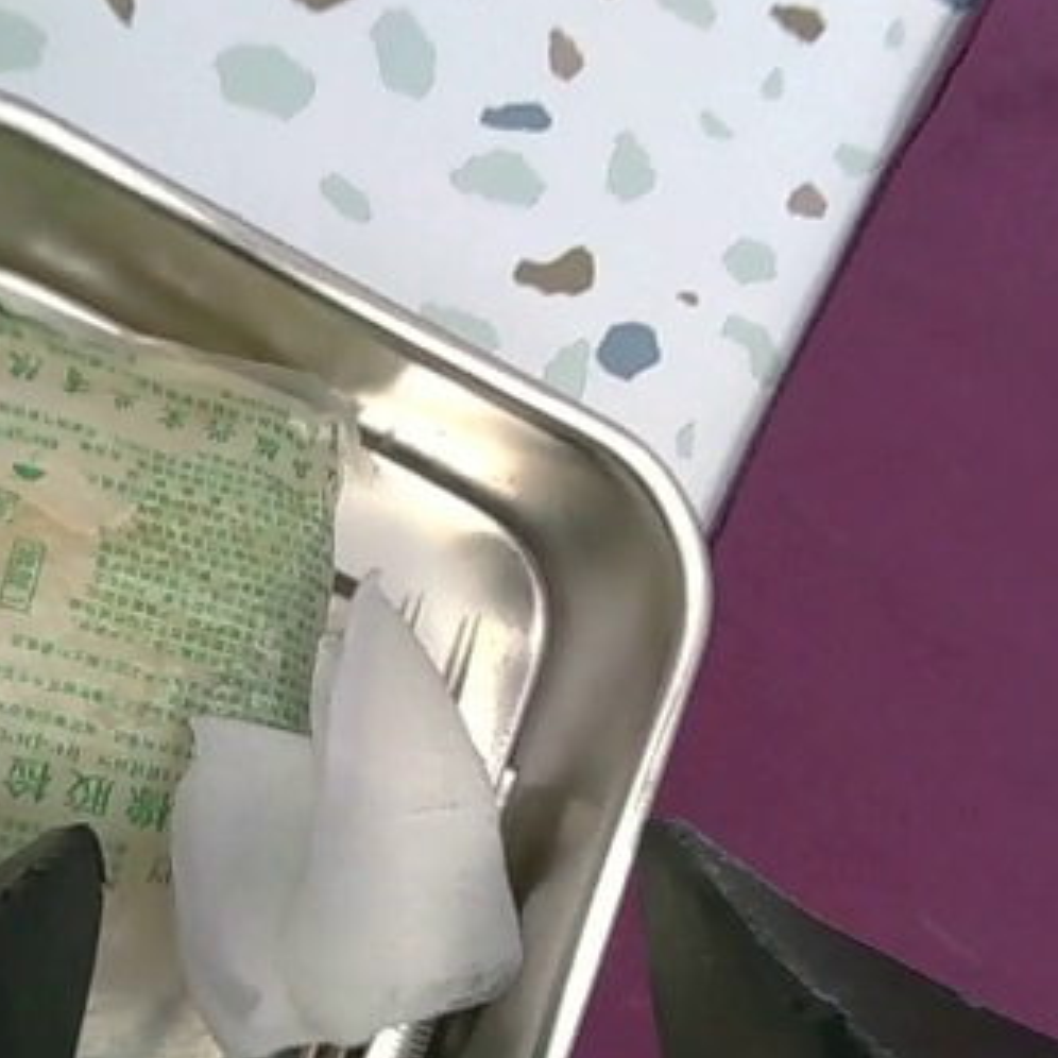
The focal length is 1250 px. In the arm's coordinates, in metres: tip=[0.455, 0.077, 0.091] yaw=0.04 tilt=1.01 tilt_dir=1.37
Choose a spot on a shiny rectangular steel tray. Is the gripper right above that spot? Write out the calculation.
Shiny rectangular steel tray: at (543, 540)
Spot straight below the gripper: (276, 830)
Offset right in the picture ≈ 0.060 m
Offset up in the picture ≈ 0.055 m
Picture right, in the arm's axes = (cos(yaw), sin(yaw)) = (cos(0.04), sin(0.04)) = (0.999, 0.040)
Picture up, in the arm's axes = (-sin(yaw), cos(yaw)) = (-0.040, 0.999)
Move = offset right × picture right + offset up × picture up = 0.060 × (0.999, 0.040) + 0.055 × (-0.040, 0.999) = (0.058, 0.057) m
Goal = tip + move = (0.455, 0.077) + (0.058, 0.057) = (0.513, 0.134) m
Length of the move = √(0.058² + 0.057²) = 0.081 m
Lined up (within 0.02 m)? 0.081 ≥ 0.02, so no
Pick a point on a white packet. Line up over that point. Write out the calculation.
White packet: at (78, 546)
Spot straight below the gripper: (276, 830)
Offset right in the picture ≈ -0.030 m
Offset up in the picture ≈ 0.042 m
Picture right, in the arm's axes = (cos(yaw), sin(yaw)) = (cos(0.04), sin(0.04)) = (0.999, 0.040)
Picture up, in the arm's axes = (-sin(yaw), cos(yaw)) = (-0.040, 0.999)
Move = offset right × picture right + offset up × picture up = -0.030 × (0.999, 0.040) + 0.042 × (-0.040, 0.999) = (-0.032, 0.041) m
Goal = tip + move = (0.455, 0.077) + (-0.032, 0.041) = (0.423, 0.118) m
Length of the move = √((-0.032)² + 0.041²) = 0.052 m
Already lined up (within 0.02 m)? 0.052 ≥ 0.02, so no
